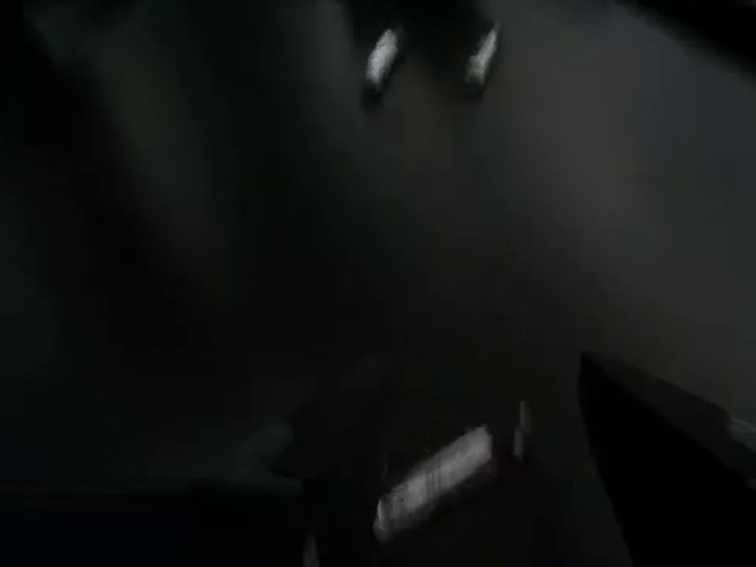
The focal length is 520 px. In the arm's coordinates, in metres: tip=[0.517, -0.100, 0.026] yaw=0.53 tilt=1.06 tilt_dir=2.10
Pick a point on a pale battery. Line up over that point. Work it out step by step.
Pale battery: at (433, 478)
Going straight down, the gripper lands at: (475, 430)
Gap right in the image ≈ -0.010 m
Gap up in the image ≈ -0.013 m
Image right, in the arm's axes = (cos(yaw), sin(yaw)) = (cos(0.53), sin(0.53)) = (0.863, 0.506)
Image up, in the arm's axes = (-sin(yaw), cos(yaw)) = (-0.506, 0.863)
Move = gap right × image right + gap up × image up = -0.010 × (0.863, 0.506) + (-0.013) × (-0.506, 0.863) = (-0.002, -0.016) m
Target = tip + move = (0.517, -0.100) + (-0.002, -0.016) = (0.515, -0.116) m
Distance to move = √((-0.002)² + (-0.016)²) = 0.016 m
Lined up already (within 0.02 m)? 0.016 < 0.02, so yes
